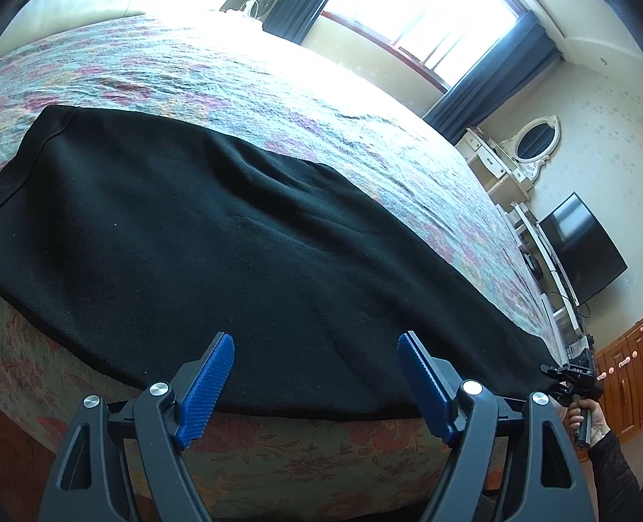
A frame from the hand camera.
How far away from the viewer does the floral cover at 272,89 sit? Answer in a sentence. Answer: In camera coordinates, the floral cover at 272,89 has a depth of 43.6 centimetres.
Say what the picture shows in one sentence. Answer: A black piece of clothing or fabric lies spread across a bed with a floral cover, with gripper jaws with blue pads in front of it.
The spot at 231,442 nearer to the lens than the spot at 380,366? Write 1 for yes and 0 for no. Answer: 1
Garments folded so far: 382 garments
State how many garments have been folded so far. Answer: 382 garments
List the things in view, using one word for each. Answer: Bed, bedspread, garment, gripper, hand, window, curtains, mirror, television, cabinet
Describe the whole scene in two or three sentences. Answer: A bedroom is seen through a wide-angle camera, with a large black cloth item laid out on a bed with a floral cover. Two dark gripper arms with blue pads reach in from the bottom, and a person's hand holds a black device at the right. Behind the bed are a bright window with dark curtains, an oval mirror, a flat-screen television and a wooden cabinet.
